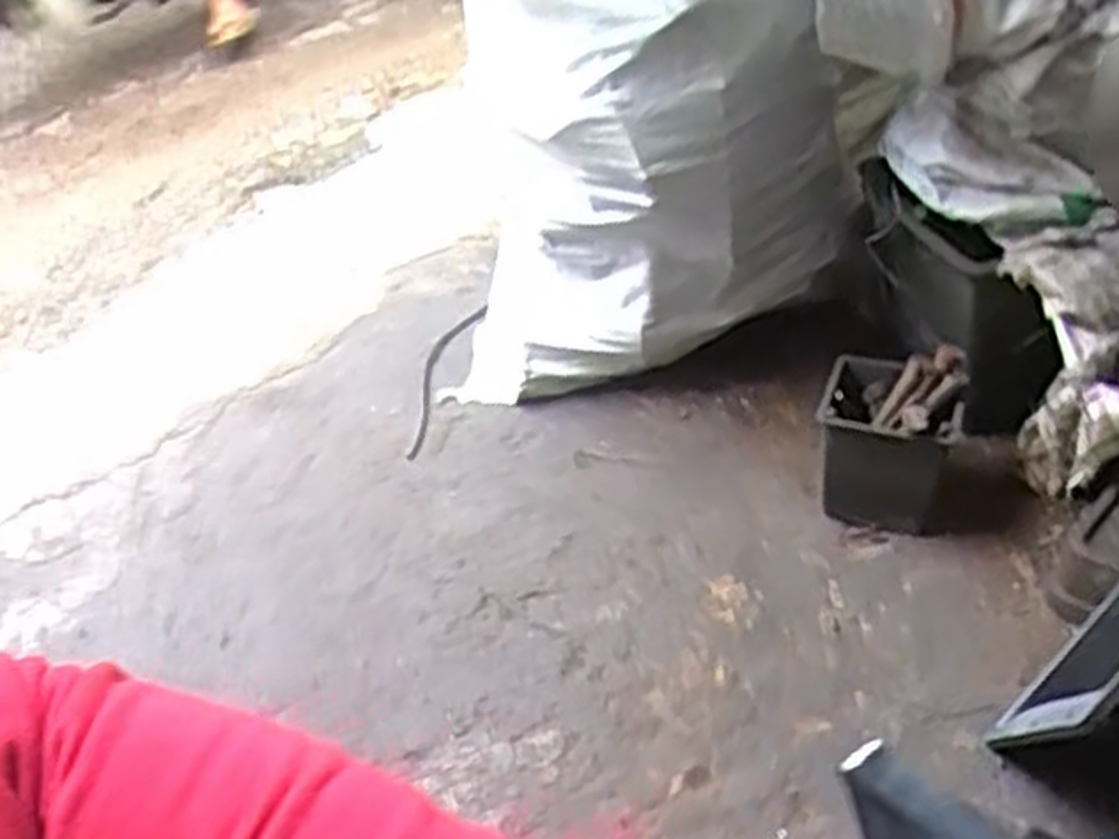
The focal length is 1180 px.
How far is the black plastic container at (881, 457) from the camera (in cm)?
124.0
